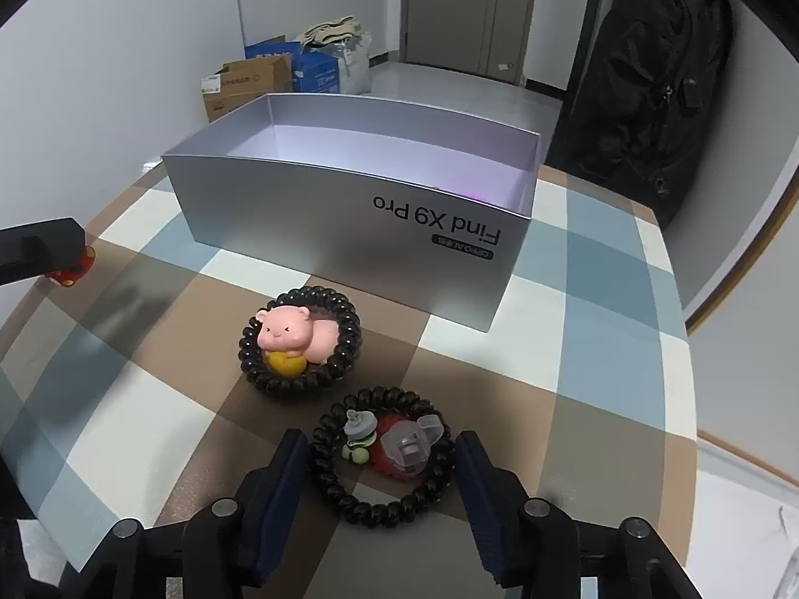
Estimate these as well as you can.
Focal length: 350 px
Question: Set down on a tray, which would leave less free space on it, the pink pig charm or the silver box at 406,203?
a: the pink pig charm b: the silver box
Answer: b

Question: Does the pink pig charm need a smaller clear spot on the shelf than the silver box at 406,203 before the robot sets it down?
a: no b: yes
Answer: b

